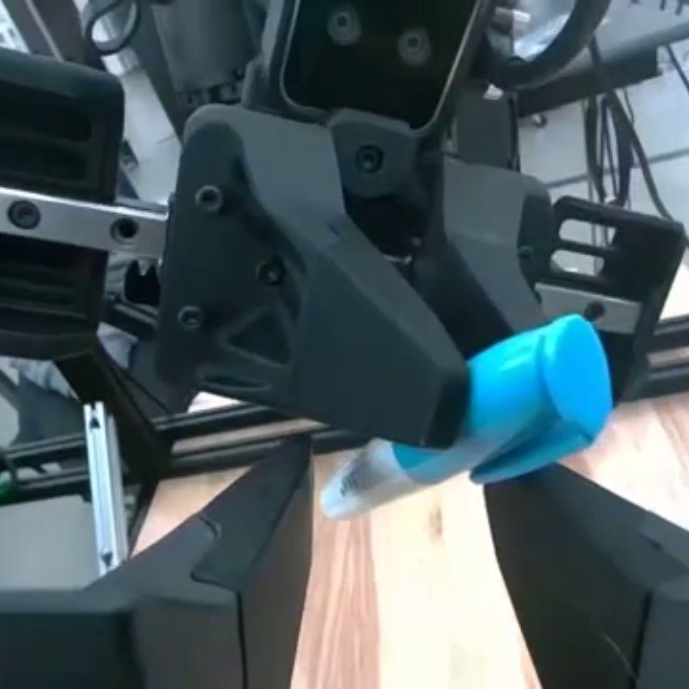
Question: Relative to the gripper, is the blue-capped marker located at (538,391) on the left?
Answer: no

